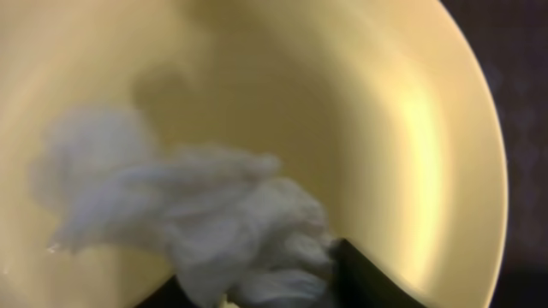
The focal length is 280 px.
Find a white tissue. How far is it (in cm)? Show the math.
Position in the image: (199, 206)
Endpoints: (34, 167), (330, 260)
Size in pixels = √((330 - 34)² + (260 - 167)²) = 310 px
Actual size ≈ 9.5 cm
Distance = focal length · actual size / size in pixels = 280 · 9.5 / 310 = 8.6 cm
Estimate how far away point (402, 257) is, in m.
0.11
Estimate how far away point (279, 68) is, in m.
0.11
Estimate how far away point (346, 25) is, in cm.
10.4
